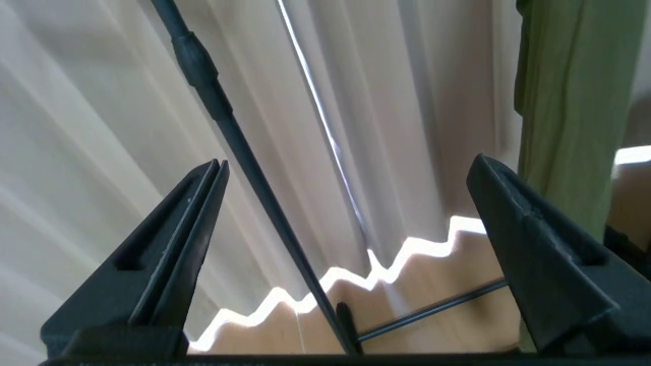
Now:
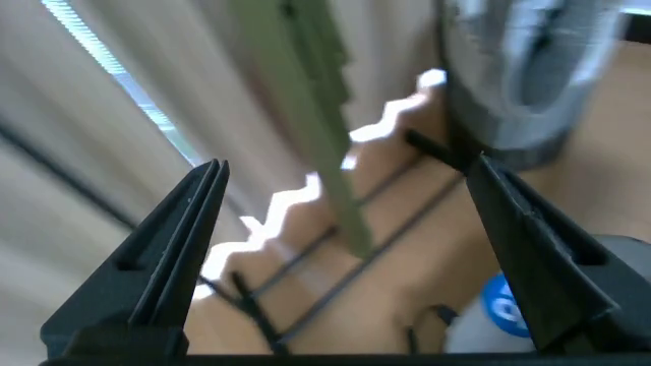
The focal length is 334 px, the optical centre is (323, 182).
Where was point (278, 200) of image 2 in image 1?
[407, 247]
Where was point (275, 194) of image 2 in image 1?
[408, 239]
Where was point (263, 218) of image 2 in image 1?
[390, 261]
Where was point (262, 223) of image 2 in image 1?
[386, 265]
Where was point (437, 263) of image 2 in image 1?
out of view
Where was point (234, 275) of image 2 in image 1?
[341, 307]
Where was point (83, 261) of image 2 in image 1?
[223, 250]
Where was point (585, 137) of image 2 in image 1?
out of view
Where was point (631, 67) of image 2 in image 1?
out of view
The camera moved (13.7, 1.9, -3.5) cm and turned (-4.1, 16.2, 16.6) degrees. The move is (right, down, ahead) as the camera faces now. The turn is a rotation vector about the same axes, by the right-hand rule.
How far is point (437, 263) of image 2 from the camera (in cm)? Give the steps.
Same point in image 1: out of view, so can't triangulate
Depth by eye ~ 88.4 cm
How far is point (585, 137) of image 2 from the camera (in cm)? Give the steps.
Same point in image 1: out of view, so can't triangulate
Depth by eye ~ 99.2 cm
